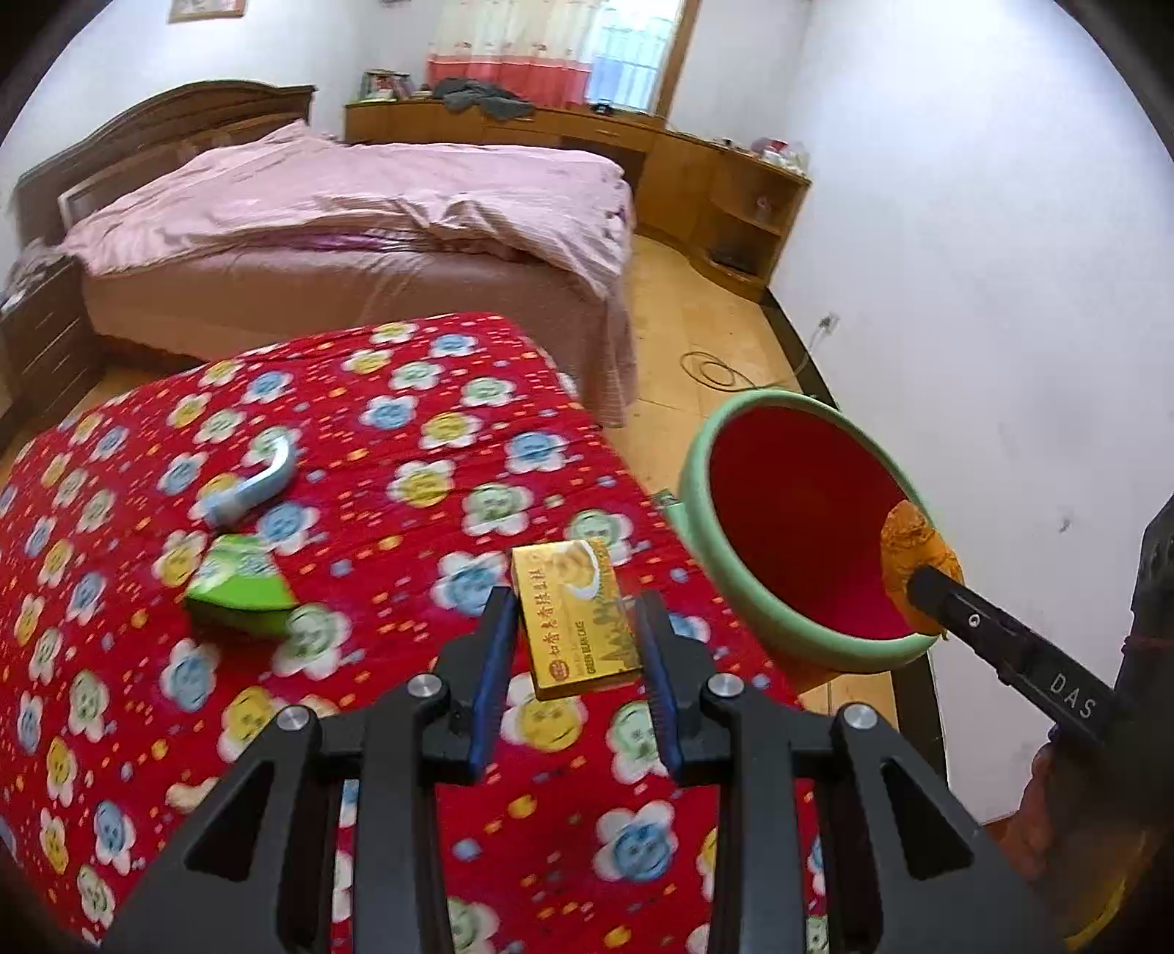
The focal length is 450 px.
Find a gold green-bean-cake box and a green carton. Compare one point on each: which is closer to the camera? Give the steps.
Gold green-bean-cake box: at (571, 615), depth ≈ 11.3 cm
Green carton: at (239, 588), depth ≈ 15.4 cm
Comparison: 11.3 < 15.4
Answer: gold green-bean-cake box
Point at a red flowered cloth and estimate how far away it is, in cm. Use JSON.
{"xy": [412, 456], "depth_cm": 26.6}
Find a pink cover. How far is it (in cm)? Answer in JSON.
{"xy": [353, 206], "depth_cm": 76.1}
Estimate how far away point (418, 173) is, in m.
1.119
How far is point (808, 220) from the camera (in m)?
1.763
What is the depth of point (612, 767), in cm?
16.7
